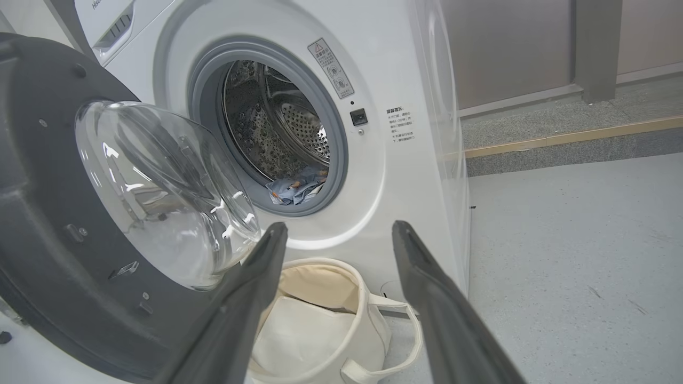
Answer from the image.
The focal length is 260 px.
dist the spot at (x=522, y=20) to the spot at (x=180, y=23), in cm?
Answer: Close to 109.9 cm.
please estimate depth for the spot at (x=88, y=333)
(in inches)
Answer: The depth is 8.4 in.
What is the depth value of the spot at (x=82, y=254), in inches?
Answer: The camera is 9.5 in from the spot at (x=82, y=254).
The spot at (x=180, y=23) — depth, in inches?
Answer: Estimated at 16.4 in.
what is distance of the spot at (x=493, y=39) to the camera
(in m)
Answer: It's about 0.974 m away.
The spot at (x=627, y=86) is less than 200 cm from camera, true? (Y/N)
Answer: Y
